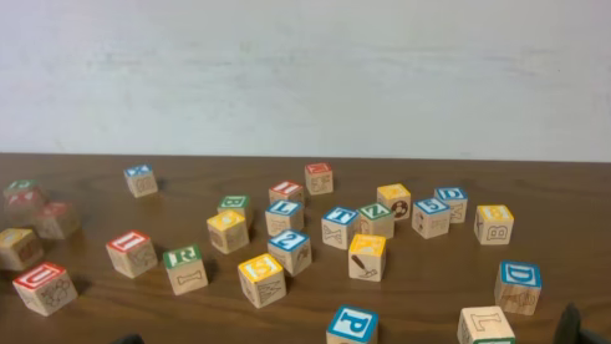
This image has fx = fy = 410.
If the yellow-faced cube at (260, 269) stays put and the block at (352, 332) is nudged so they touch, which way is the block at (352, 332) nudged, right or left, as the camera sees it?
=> left
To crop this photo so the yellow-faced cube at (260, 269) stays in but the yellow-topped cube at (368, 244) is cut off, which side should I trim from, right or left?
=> right
